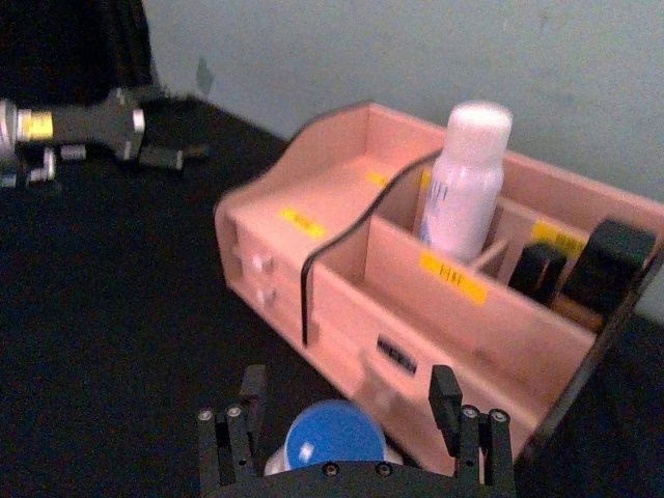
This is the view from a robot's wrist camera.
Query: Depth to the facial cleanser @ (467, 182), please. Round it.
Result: 10 in
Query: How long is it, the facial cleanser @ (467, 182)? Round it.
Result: 4 in
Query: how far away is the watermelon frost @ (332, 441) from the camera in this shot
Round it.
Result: 9 in
